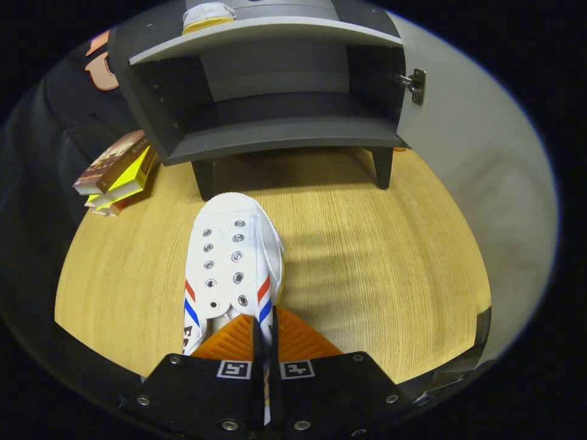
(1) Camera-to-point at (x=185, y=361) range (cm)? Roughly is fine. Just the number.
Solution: 6
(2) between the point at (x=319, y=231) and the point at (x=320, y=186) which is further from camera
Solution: point at (x=320, y=186)
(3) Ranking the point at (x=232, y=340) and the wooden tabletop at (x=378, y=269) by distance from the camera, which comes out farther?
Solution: wooden tabletop at (x=378, y=269)
